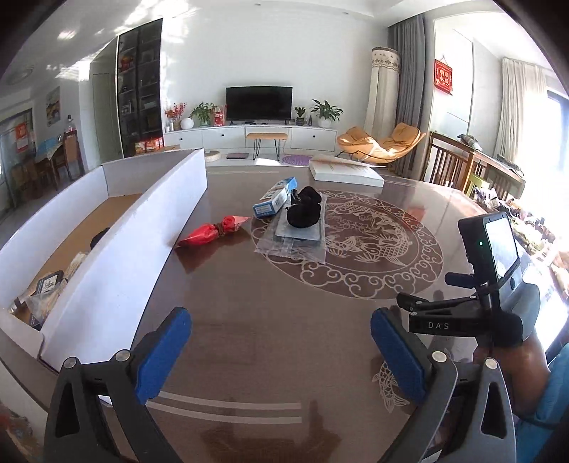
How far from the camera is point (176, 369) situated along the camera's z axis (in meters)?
0.169

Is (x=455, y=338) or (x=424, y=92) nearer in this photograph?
(x=455, y=338)

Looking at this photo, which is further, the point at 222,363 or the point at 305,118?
the point at 305,118

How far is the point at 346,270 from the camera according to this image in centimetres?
29.0

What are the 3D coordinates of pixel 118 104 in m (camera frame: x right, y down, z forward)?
(-2.439, -2.177, 2.125)

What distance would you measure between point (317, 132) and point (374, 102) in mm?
928

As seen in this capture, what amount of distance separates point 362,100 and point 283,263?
3.160 metres

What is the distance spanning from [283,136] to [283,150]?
1.086 feet

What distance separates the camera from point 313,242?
0.325 meters

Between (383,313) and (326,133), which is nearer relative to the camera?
(383,313)

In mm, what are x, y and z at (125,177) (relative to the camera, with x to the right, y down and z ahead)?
(-393, -178, 439)

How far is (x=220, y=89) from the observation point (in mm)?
2350

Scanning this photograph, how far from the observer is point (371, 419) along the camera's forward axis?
0.135 m

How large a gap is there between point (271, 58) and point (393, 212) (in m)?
2.976

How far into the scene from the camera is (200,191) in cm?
44.9

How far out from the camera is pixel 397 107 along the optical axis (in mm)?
2128

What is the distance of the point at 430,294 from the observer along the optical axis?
0.826 feet
